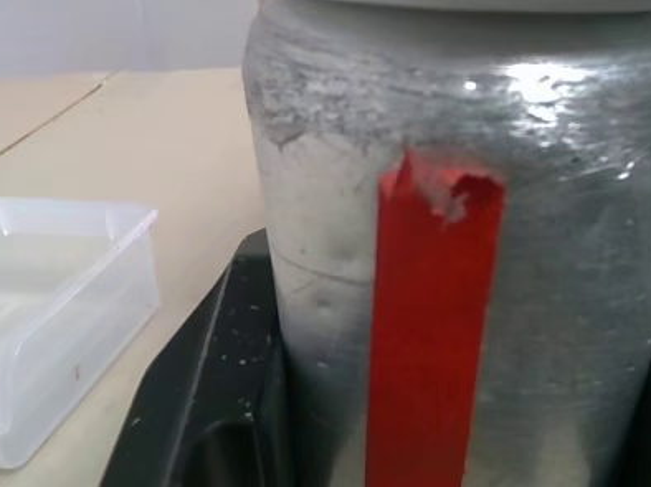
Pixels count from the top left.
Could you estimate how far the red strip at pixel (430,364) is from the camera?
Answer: 5.9 cm
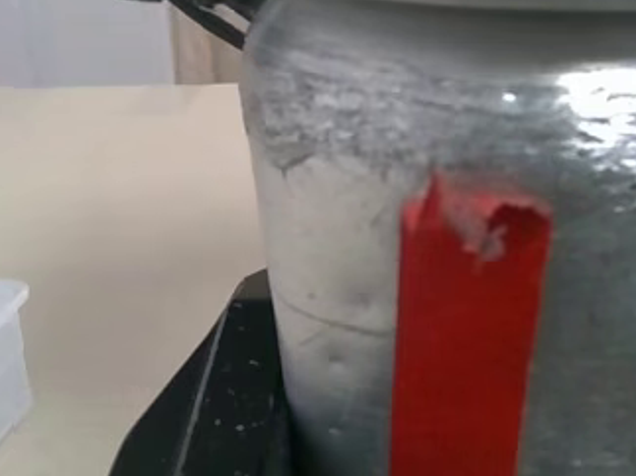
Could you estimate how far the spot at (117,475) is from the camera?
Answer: 6.3 cm
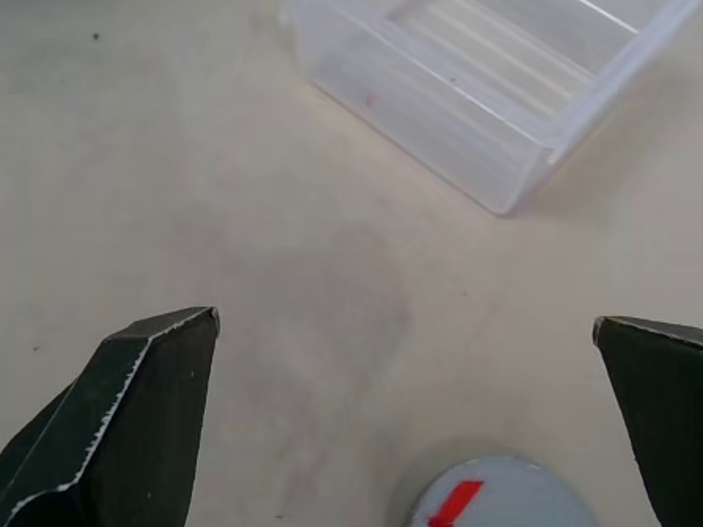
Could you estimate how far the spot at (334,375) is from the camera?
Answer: 17.6 cm
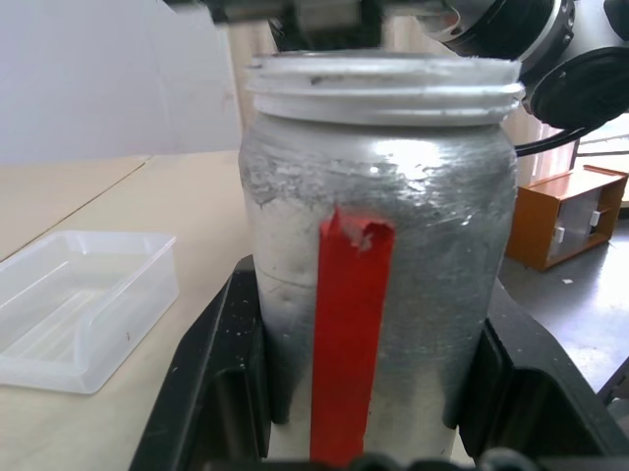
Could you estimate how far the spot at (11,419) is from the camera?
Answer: 20.0 cm
